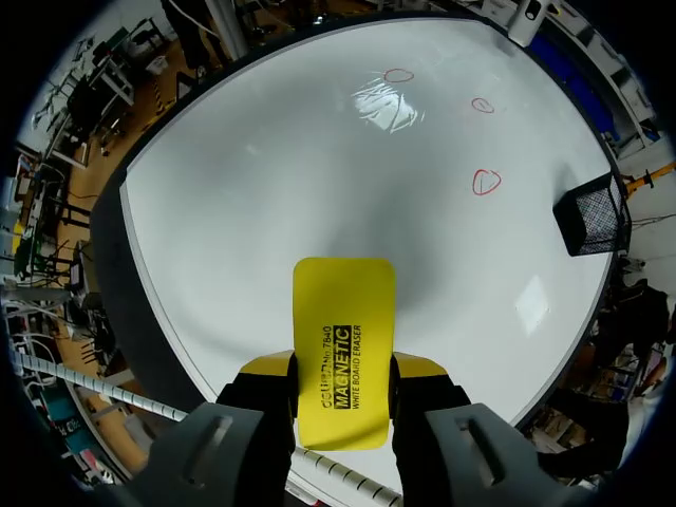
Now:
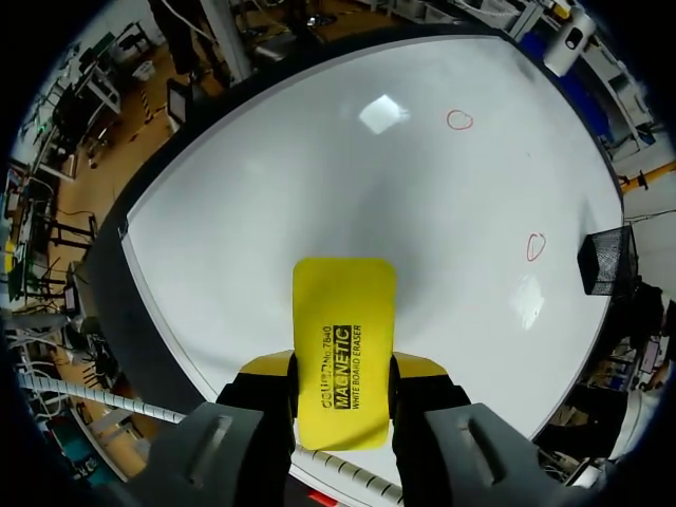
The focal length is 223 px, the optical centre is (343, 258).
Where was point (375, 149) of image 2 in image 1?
[309, 100]
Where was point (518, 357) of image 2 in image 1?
[471, 304]
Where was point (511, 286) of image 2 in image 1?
[450, 215]
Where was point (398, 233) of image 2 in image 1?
[316, 157]
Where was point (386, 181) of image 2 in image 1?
[312, 120]
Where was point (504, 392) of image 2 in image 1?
[456, 349]
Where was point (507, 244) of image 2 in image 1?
[443, 173]
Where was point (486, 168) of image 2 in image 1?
[421, 109]
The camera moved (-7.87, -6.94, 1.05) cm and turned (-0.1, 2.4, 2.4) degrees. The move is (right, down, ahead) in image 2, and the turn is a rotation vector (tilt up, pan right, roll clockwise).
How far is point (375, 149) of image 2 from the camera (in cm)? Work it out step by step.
Match in image 1: (309, 100)
Lens distortion: too large to triangulate
Depth by eye: about 17.7 cm
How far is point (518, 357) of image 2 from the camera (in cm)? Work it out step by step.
Match in image 1: (471, 304)
Lens distortion: too large to triangulate
Depth by eye: about 16.4 cm
